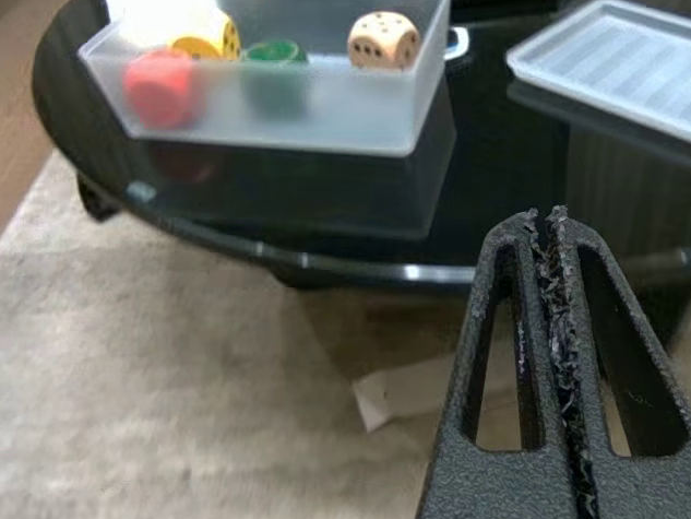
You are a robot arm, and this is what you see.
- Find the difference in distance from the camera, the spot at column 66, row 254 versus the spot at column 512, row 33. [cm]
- 50 cm
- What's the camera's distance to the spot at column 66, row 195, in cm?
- 132 cm
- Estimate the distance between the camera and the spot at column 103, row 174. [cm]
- 60 cm
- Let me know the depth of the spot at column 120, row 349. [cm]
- 103 cm
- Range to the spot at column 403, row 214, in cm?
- 52 cm
